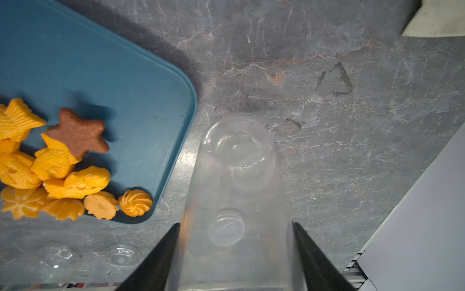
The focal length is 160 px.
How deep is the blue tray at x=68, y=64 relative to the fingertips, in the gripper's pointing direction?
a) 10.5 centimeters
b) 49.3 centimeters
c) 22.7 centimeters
a) 10.5 centimeters
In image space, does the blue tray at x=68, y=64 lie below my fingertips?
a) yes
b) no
b) no
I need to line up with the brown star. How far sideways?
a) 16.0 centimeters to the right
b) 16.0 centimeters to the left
b) 16.0 centimeters to the left
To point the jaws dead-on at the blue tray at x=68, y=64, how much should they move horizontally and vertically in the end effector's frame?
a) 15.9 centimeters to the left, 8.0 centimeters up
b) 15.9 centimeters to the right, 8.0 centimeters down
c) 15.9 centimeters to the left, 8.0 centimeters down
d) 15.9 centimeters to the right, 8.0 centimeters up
a) 15.9 centimeters to the left, 8.0 centimeters up
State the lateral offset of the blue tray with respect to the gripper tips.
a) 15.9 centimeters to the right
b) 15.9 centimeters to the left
b) 15.9 centimeters to the left
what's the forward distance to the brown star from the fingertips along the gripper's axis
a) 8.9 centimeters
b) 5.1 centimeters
a) 8.9 centimeters
